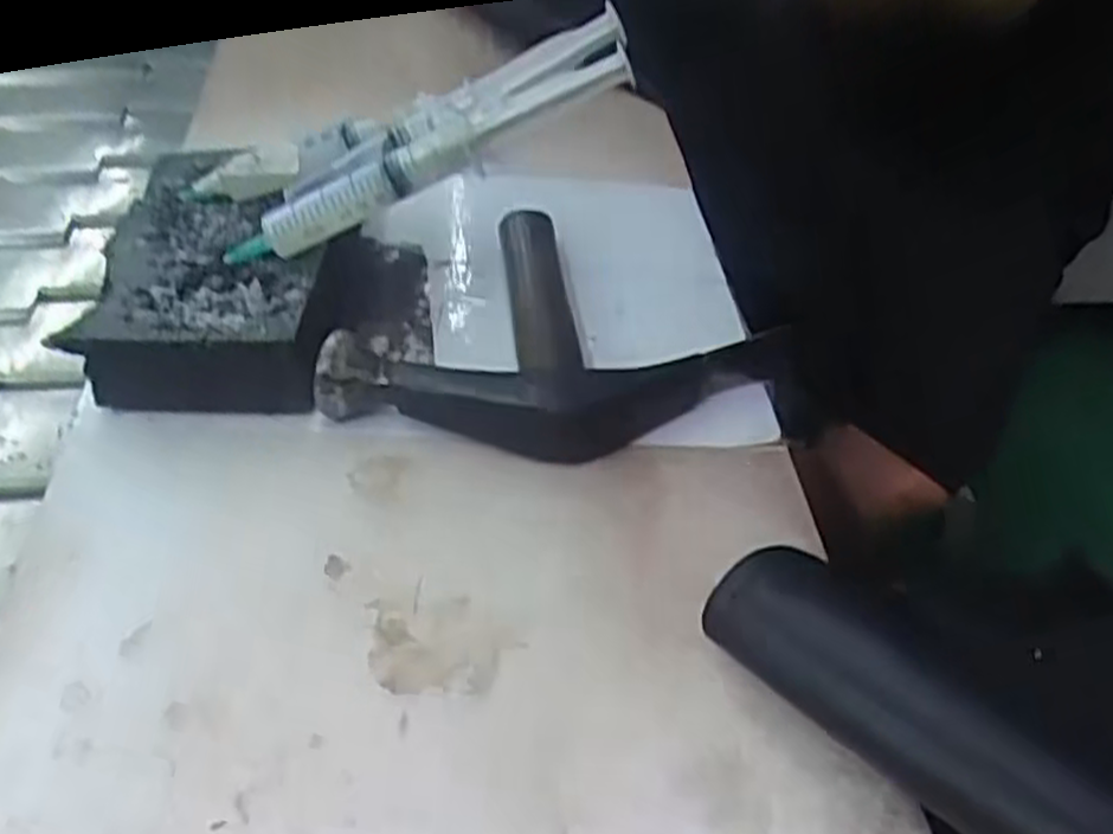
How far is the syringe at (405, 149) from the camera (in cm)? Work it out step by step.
Endpoints: (224, 256), (624, 44)
Actual size ≈ 15.8 cm
Size in pixels = √((624 - 224)² + (256 - 44)²) = 453 px
Focal length ≈ 940 px
Depth = focal length · actual size / size in pixels = 940 · 15.8 / 453 = 32.8 cm
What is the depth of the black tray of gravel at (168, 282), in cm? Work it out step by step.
Endpoints: (44, 340), (312, 340)
Actual size ≈ 10.2 cm
Size in pixels = 312 - 44 = 268 px
Depth = focal length · actual size / size in pixels = 940 · 10.2 / 268 = 35.8 cm
